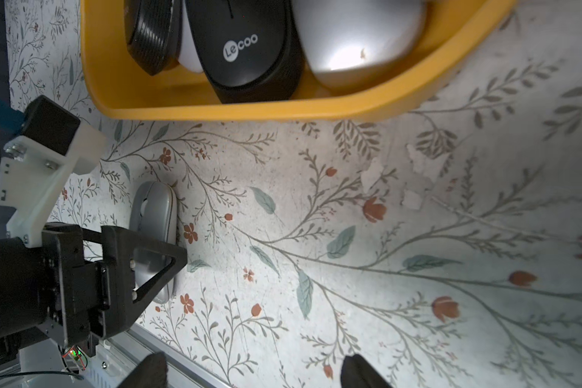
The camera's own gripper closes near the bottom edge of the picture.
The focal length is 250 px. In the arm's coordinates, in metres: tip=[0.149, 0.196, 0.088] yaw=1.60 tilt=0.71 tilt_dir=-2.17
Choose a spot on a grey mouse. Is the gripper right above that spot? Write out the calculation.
Grey mouse: pixel (356, 35)
Going straight down, the gripper lands at: (334, 299)
Offset right in the picture ≈ 0.018 m
Offset up in the picture ≈ 0.132 m
Picture right, in the arm's axes = (cos(yaw), sin(yaw)) = (cos(1.60), sin(1.60)) = (-0.029, 1.000)
Picture up, in the arm's axes = (-sin(yaw), cos(yaw)) = (-1.000, -0.029)
Move = offset right · picture right + offset up · picture up = 0.018 · (-0.029, 1.000) + 0.132 · (-1.000, -0.029) = (-0.133, 0.014) m
Goal = tip + move = (0.149, 0.196) + (-0.133, 0.014) = (0.016, 0.210) m
Distance to move = √((-0.133)² + 0.014²) = 0.134 m
Lined up (within 0.02 m)? 0.134 ≥ 0.02, so no
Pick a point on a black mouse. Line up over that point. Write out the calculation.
Black mouse: pixel (243, 32)
Going straight down, the gripper lands at: (334, 299)
Offset right in the picture ≈ -0.038 m
Offset up in the picture ≈ 0.143 m
Picture right, in the arm's axes = (cos(yaw), sin(yaw)) = (cos(1.60), sin(1.60)) = (-0.029, 1.000)
Picture up, in the arm's axes = (-sin(yaw), cos(yaw)) = (-1.000, -0.029)
Move = offset right · picture right + offset up · picture up = -0.038 · (-0.029, 1.000) + 0.143 · (-1.000, -0.029) = (-0.142, -0.042) m
Goal = tip + move = (0.149, 0.196) + (-0.142, -0.042) = (0.007, 0.154) m
Distance to move = √((-0.142)² + (-0.042)²) = 0.148 m
Lined up before moving (within 0.02 m)? 0.148 ≥ 0.02, so no
